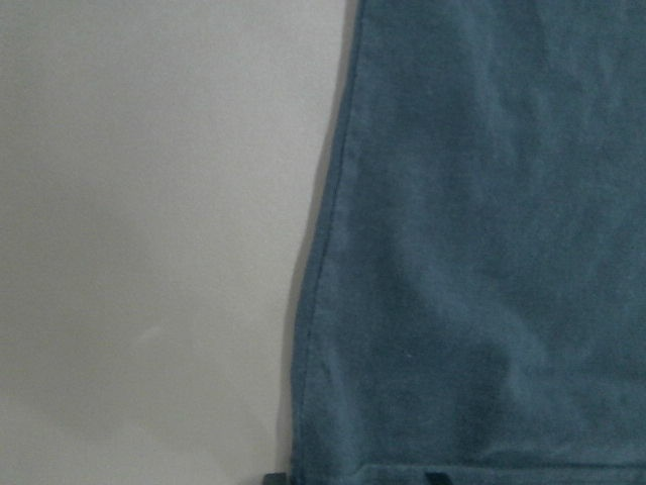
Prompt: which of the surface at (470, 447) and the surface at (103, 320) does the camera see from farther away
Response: the surface at (470, 447)

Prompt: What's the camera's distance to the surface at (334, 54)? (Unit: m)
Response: 0.150 m

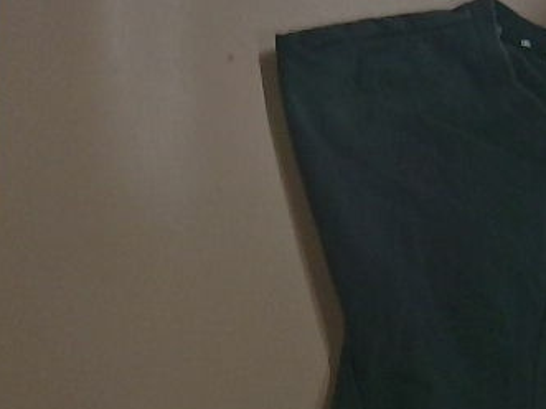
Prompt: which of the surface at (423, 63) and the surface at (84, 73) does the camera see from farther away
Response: the surface at (423, 63)

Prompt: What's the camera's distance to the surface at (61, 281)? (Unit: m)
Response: 0.351 m

